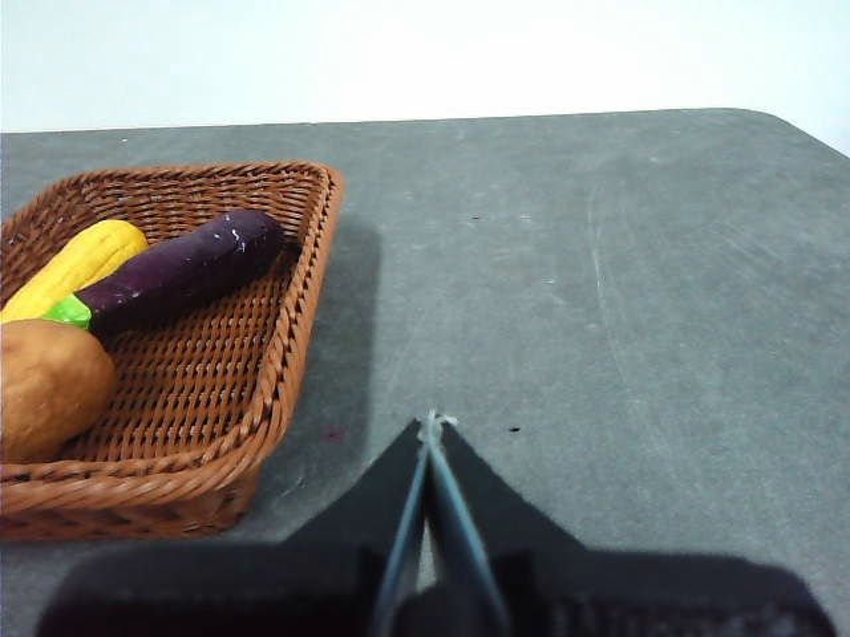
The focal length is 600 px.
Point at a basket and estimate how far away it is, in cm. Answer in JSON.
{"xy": [166, 467], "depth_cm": 19.5}
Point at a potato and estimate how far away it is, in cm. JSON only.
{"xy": [57, 368], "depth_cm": 24.2}
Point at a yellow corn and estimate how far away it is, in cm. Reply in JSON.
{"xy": [96, 251], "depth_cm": 33.5}
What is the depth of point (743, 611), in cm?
5.3
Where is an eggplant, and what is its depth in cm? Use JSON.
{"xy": [187, 271], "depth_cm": 32.7}
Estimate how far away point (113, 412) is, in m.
0.288
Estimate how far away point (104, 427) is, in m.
0.280
